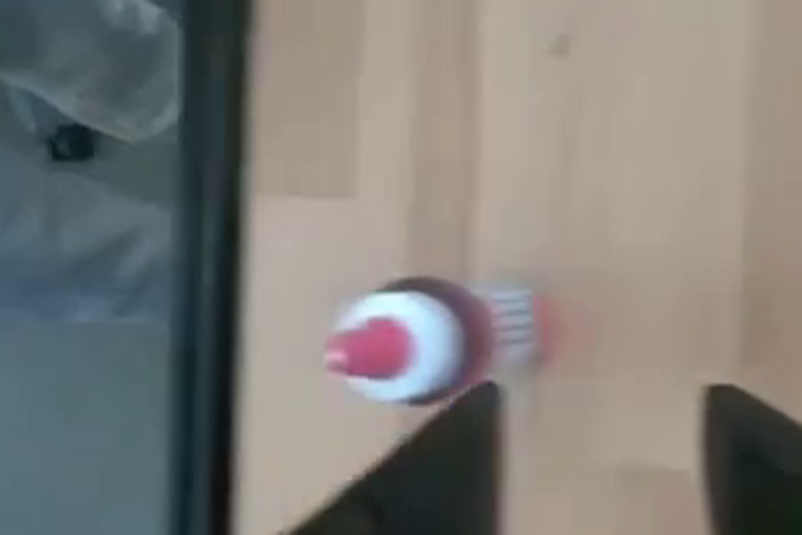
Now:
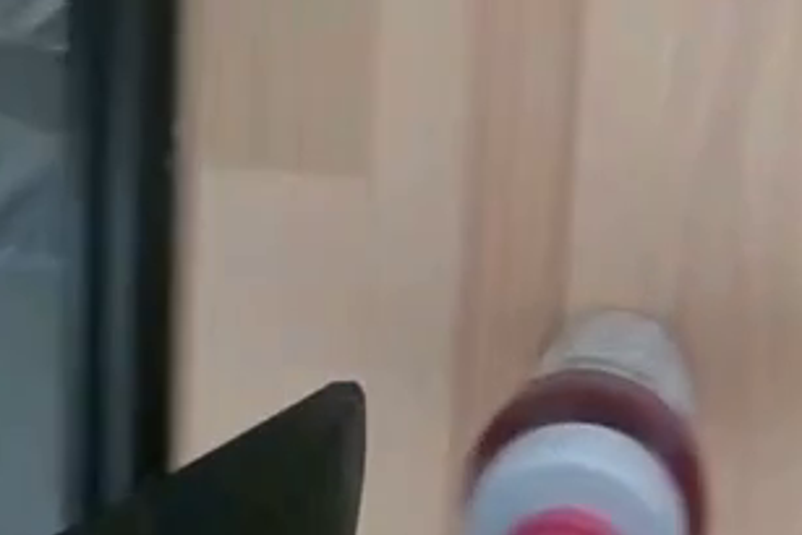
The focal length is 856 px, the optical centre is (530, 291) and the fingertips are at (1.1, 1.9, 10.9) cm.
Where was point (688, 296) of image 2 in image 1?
[543, 272]
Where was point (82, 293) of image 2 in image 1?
[183, 292]
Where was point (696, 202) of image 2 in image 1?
[547, 209]
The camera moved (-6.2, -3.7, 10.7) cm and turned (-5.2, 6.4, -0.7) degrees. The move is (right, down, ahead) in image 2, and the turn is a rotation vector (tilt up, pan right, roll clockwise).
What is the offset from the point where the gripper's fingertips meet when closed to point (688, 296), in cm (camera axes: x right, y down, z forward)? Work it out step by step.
Match in image 1: (543, 272)
Lens distortion: small
Without the rotation = (543, 272) rotated by (5.2, -6.4, 0.7) degrees = (448, 193)
Parallax in x = 448 - 688 = -240 px
Pixels from centre = 448 - 530 = -82 px
Depth = (focal length × move right - pixels from centre × move ahead) / parallax = (856 × (-6.2) - (-82) × 10.7) / (-240) = (-5307.2 - (-877.4)) / (-240) = -4429.8 / (-240) = 18.5 cm
Right of the camera = (x - centre x) × depth / focal length = (688 - 530) × 18.5 / 856 = 3.4 cm
Down from the camera = (y - centre y) × depth / focal length = (296 - 291) × 18.5 / 856 = 0.1 cm
From the fingertips = (right, down, depth) - fingertips = (3.4, 0.1, 18.5) - (1.1, 1.9, 10.9) = (2.3, -1.8, 7.6) cm
Would closing now pinch that exact spot? no
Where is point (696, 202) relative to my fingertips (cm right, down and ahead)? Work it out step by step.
Match in image 1: (547, 209)
Lens distortion: small
Without the rotation = (547, 209) rotated by (5.2, -6.4, 0.7) degrees = (452, 129)
Parallax in x = 452 - 696 = -244 px
Pixels from centre = 452 - 530 = -78 px
Depth = (focal length × move right - pixels from centre × move ahead) / parallax = (856 × (-6.2) - (-78) × 10.7) / (-244) = (-5307.2 - (-834.6)) / (-244) = -4472.6 / (-244) = 18.3 cm
Right of the camera = (x - centre x) × depth / focal length = (696 - 530) × 18.3 / 856 = 3.5 cm
Down from the camera = (y - centre y) × depth / focal length = (202 - 291) × 18.3 / 856 = -1.9 cm
From the fingertips = (right, down, depth) - fingertips = (3.5, -1.9, 18.3) - (1.1, 1.9, 10.9) = (2.4, -3.8, 7.4) cm
Would closing now pinch that exact spot? no
